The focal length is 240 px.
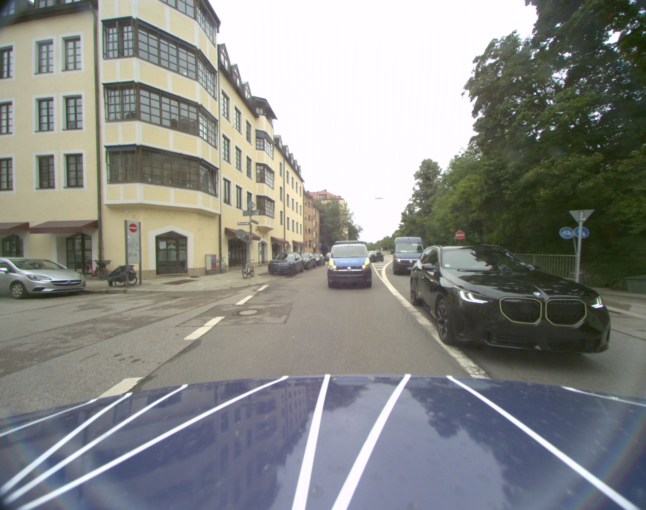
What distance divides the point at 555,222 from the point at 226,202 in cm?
2105

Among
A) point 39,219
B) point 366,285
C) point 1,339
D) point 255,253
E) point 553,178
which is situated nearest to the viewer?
point 1,339

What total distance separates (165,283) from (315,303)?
29.7 feet

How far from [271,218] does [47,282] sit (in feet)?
57.6

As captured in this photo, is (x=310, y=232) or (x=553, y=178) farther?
(x=310, y=232)

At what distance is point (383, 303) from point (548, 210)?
53.4 feet

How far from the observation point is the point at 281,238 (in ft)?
101

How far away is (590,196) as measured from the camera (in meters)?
10.3

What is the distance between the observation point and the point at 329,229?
62840mm

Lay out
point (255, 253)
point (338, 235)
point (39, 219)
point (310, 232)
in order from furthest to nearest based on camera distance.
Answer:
point (338, 235) → point (310, 232) → point (255, 253) → point (39, 219)

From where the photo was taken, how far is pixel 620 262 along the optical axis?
12.0m

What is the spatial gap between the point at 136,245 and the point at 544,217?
1010 inches

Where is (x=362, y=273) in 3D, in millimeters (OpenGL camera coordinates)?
(1634, -765, -9733)

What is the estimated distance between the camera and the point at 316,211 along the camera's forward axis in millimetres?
58745

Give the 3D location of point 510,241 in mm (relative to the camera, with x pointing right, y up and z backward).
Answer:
(15843, 1112, -19632)

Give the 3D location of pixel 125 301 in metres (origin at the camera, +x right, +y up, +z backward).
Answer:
(-7.18, -1.69, -8.84)

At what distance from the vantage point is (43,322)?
6.10m

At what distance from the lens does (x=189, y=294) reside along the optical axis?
33.5ft

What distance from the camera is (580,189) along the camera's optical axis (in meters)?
12.5

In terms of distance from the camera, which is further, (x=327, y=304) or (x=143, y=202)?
(x=143, y=202)

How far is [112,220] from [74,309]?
24.5 feet

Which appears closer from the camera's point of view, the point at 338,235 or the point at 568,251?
the point at 568,251

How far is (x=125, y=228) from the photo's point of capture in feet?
34.4
